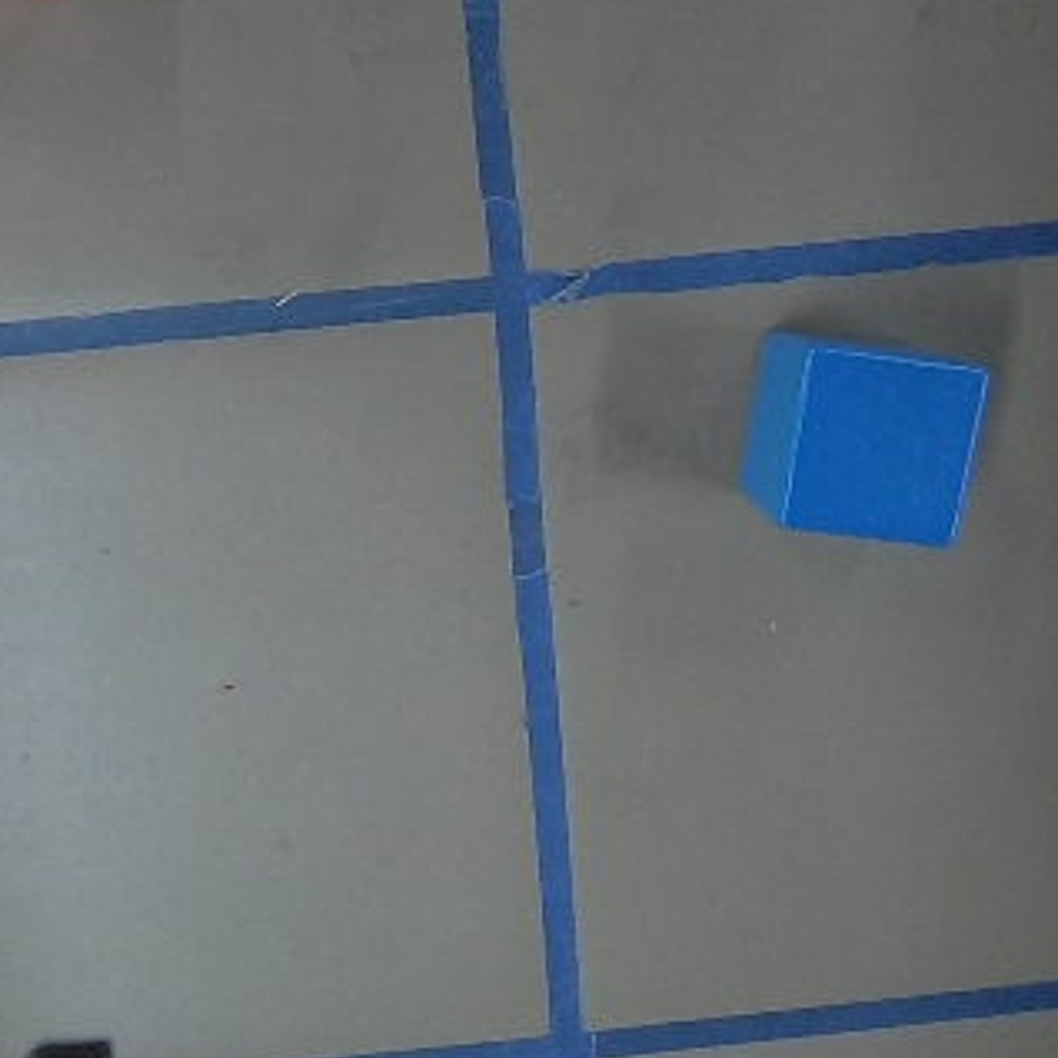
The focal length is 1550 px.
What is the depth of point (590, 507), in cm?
45.8
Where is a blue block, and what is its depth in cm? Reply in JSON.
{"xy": [866, 434], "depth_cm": 40.7}
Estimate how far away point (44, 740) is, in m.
0.464
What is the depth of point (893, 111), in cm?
44.0
